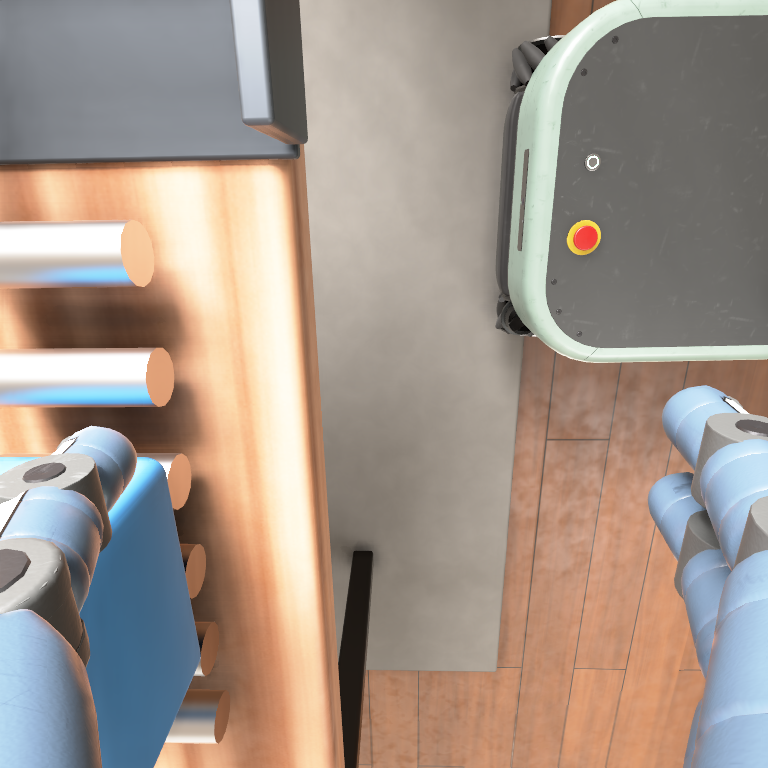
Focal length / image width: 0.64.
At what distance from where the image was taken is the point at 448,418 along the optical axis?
3.608 feet

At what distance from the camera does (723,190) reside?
2.272ft

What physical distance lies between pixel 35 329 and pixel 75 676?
0.223 meters

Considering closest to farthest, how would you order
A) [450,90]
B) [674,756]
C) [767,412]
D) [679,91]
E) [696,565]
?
[696,565] → [679,91] → [450,90] → [767,412] → [674,756]

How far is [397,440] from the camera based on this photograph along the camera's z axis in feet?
3.682

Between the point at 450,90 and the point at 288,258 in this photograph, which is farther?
the point at 450,90

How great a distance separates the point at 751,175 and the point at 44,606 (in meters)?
0.883

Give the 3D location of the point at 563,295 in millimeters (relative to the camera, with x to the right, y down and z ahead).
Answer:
(264, -130, 741)

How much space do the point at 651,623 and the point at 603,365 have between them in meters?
0.738

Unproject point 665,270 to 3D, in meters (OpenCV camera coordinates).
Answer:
(0.409, -0.165, 0.730)

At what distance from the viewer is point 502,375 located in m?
1.061

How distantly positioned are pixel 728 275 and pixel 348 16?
736 mm

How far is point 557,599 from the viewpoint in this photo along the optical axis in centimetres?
128.6

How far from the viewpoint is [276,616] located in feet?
0.966

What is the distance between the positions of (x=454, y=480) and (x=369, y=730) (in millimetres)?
882

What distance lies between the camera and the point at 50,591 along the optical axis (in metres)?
0.073

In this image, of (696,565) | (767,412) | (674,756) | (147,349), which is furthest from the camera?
(674,756)

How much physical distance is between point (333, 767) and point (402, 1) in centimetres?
102.9

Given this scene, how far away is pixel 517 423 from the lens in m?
1.118

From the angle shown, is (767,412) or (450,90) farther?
(767,412)

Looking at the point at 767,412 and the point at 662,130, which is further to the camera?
the point at 767,412

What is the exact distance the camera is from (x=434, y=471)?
1.147m

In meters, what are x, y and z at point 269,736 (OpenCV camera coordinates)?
(-0.075, 0.232, 0.330)
